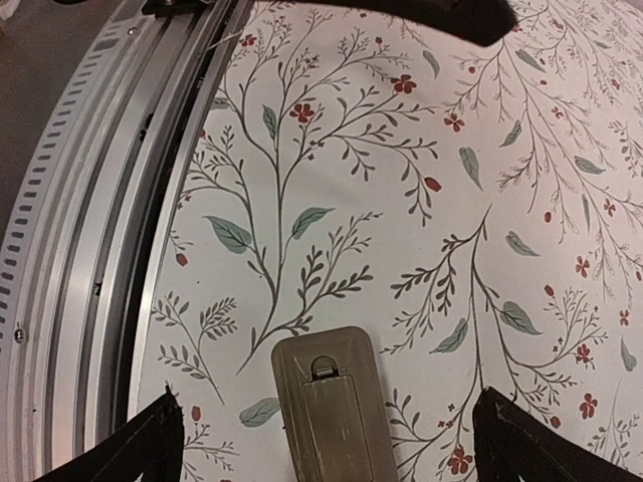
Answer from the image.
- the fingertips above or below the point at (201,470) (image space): above
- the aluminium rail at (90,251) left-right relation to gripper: left
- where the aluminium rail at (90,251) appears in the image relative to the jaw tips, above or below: above
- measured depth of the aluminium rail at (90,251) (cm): 18.8
